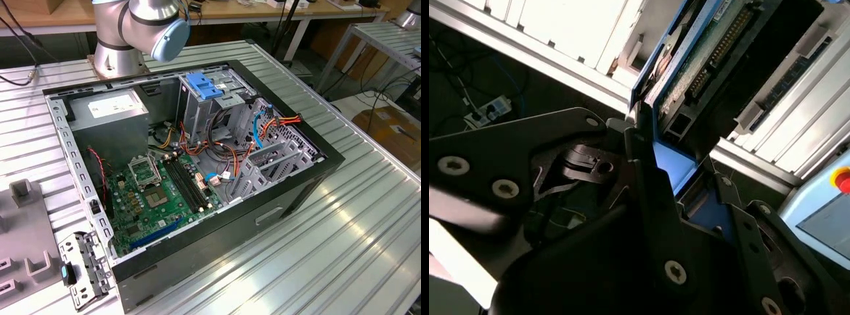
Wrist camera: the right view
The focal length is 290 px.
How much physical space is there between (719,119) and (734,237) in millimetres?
54

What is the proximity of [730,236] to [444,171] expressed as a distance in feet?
0.265

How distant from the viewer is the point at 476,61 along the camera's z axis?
3.908ft

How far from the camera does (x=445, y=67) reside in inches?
47.48

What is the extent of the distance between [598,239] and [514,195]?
0.023m

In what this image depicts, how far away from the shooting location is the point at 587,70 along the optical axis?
0.370m

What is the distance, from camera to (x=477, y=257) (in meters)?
0.062

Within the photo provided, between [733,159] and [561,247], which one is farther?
[733,159]

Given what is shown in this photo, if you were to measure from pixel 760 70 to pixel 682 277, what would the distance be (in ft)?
0.282

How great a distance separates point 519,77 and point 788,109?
113.8cm

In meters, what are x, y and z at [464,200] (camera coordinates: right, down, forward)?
(-0.038, 0.009, 0.062)

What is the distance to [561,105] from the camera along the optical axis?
1290 millimetres

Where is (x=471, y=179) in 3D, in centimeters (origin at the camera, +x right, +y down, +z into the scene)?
(-3.8, 0.5, 6.6)

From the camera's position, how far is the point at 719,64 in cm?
11.5

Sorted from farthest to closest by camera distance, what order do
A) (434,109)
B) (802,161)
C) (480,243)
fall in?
(434,109) > (802,161) > (480,243)

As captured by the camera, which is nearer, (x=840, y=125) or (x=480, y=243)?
(x=480, y=243)

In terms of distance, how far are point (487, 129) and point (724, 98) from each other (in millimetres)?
88

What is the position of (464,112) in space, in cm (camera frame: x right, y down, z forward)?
(-79.9, -20.6, 131.0)

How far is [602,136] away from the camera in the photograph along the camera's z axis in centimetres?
11.1

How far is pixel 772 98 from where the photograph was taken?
360mm

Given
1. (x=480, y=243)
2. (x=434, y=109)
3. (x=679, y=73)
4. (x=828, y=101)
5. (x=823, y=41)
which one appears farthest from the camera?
(x=434, y=109)

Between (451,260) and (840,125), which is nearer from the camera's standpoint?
(451,260)

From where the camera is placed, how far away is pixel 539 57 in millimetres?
364
